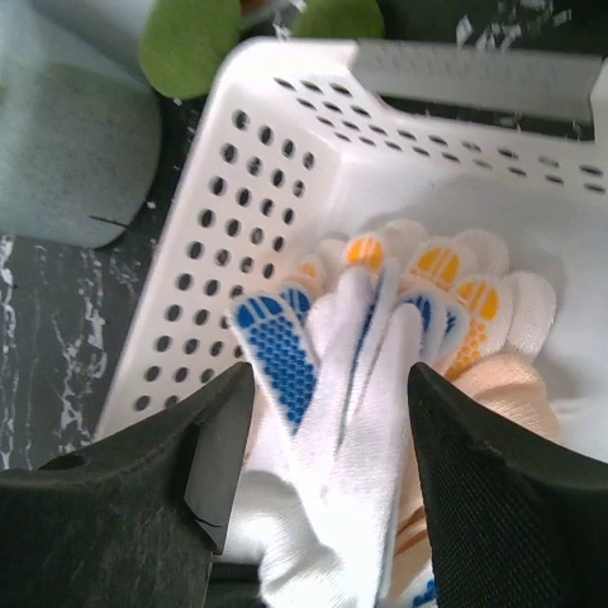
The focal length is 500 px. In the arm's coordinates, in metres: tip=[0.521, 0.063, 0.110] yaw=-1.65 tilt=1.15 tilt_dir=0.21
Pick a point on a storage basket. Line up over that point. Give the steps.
Storage basket: pixel (300, 63)
Spot straight below the gripper: (384, 380)
Error right in the image ~ -0.016 m
Error up in the image ~ 0.115 m
Image right, in the arm's axes = (cos(yaw), sin(yaw)) = (cos(-1.65), sin(-1.65)) = (-0.079, -0.997)
Image up, in the arm's axes = (-sin(yaw), cos(yaw)) = (0.997, -0.079)
Move = error right * image right + error up * image up = -0.016 * (-0.079, -0.997) + 0.115 * (0.997, -0.079) = (0.116, 0.007) m
New position = tip + move = (0.521, 0.063) + (0.116, 0.007) = (0.637, 0.070) m
Distance to move = sqrt(0.116**2 + 0.007**2) = 0.116 m
Lined up before moving (within 0.02 m)? 0.116 >= 0.02, so no
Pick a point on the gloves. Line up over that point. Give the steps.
Gloves: pixel (364, 342)
Spot straight below the gripper: (384, 380)
Error right in the image ~ -0.007 m
Error up in the image ~ 0.013 m
Image right, in the arm's axes = (cos(yaw), sin(yaw)) = (cos(-1.65), sin(-1.65)) = (-0.079, -0.997)
Image up, in the arm's axes = (-sin(yaw), cos(yaw)) = (0.997, -0.079)
Move = error right * image right + error up * image up = -0.007 * (-0.079, -0.997) + 0.013 * (0.997, -0.079) = (0.014, 0.006) m
New position = tip + move = (0.521, 0.063) + (0.014, 0.006) = (0.535, 0.069) m
Distance to move = sqrt(0.014**2 + 0.006**2) = 0.015 m
Lined up before moving (within 0.02 m)? 0.015 < 0.02, so yes
